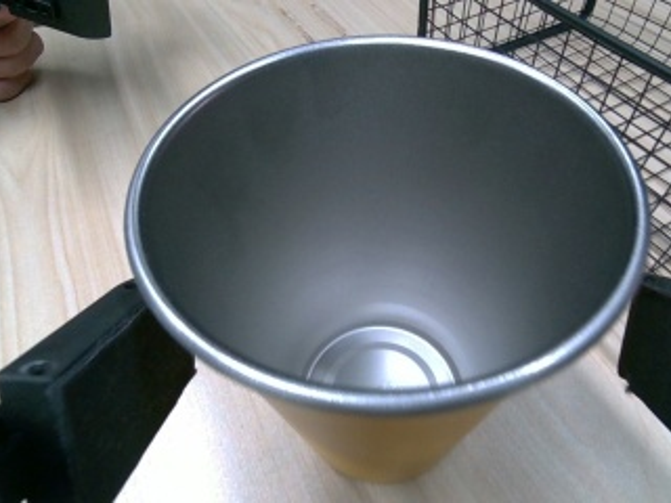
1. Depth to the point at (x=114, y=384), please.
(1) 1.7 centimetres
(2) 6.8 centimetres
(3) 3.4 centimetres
(2) 6.8 centimetres
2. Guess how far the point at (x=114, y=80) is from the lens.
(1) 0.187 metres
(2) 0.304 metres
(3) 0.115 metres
(2) 0.304 metres
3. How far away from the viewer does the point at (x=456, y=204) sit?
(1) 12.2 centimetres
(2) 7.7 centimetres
(1) 12.2 centimetres
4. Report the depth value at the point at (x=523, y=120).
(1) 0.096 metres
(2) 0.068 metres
(1) 0.096 metres
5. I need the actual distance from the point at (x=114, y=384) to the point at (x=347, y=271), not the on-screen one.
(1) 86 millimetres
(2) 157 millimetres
(1) 86 millimetres
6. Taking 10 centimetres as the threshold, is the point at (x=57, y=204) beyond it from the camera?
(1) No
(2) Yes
(2) Yes
